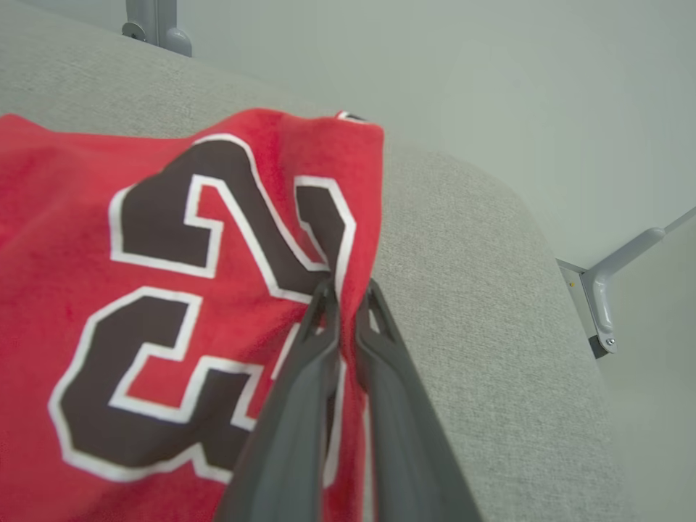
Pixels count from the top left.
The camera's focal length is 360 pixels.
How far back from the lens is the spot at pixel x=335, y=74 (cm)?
55.9 cm
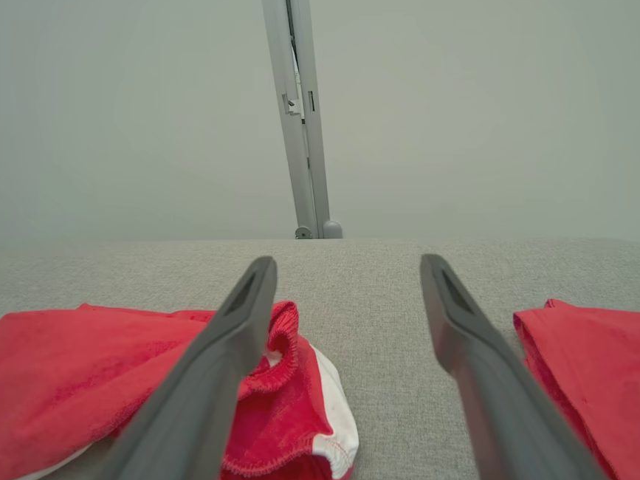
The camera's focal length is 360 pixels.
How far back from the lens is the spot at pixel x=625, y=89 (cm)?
55.2 cm
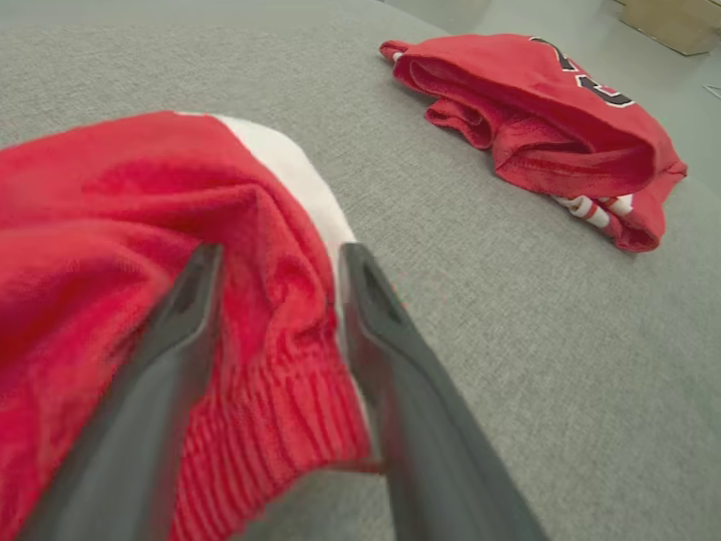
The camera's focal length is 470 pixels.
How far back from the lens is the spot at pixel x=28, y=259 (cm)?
7.8 cm
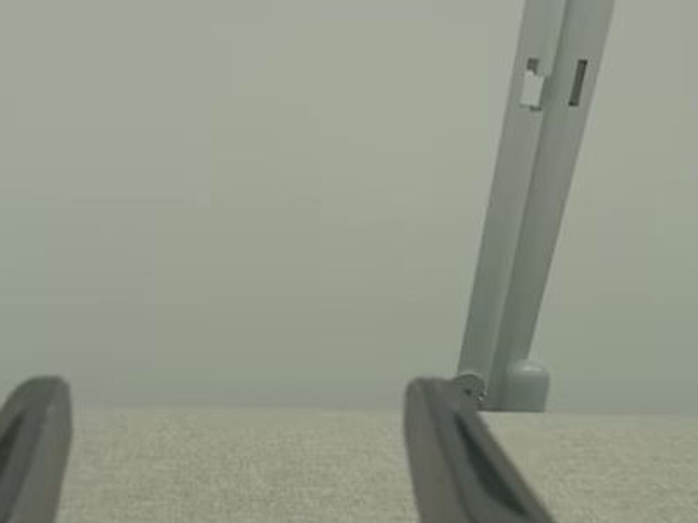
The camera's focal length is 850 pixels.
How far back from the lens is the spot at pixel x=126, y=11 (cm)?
60.4 cm
